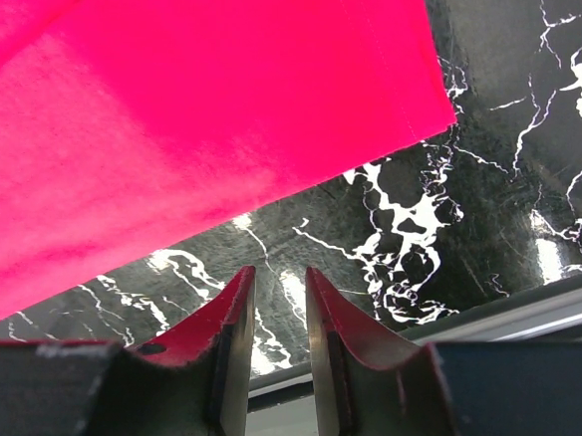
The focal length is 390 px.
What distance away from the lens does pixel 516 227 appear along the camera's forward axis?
0.756ft

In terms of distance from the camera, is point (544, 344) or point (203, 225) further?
point (203, 225)

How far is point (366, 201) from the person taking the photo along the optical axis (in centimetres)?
21.8

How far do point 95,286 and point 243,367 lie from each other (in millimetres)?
182

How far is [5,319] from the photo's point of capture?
0.267 metres

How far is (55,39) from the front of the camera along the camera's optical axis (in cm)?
16.0

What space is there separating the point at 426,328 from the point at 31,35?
285 millimetres

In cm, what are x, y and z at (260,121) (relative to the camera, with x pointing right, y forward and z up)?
(-1.4, 18.1, 4.4)

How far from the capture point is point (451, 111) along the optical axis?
0.171 meters

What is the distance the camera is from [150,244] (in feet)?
0.734

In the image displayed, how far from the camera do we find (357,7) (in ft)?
0.513

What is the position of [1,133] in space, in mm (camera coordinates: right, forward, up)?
(-139, 184, 40)

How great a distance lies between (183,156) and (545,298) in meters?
0.253

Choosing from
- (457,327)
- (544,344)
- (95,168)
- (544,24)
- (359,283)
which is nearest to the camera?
(544,344)

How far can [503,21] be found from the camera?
0.548 ft

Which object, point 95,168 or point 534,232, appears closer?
point 95,168

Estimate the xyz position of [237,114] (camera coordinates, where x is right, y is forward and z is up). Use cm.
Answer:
(-2.4, 17.9, 4.7)

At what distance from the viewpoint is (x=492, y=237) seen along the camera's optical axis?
0.768 ft

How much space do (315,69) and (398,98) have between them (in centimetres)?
3.9

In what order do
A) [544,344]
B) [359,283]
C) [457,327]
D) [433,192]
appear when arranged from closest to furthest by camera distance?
1. [544,344]
2. [433,192]
3. [359,283]
4. [457,327]

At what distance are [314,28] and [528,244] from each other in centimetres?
18.2

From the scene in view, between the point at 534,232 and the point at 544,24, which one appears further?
the point at 534,232

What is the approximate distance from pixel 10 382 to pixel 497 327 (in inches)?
12.29
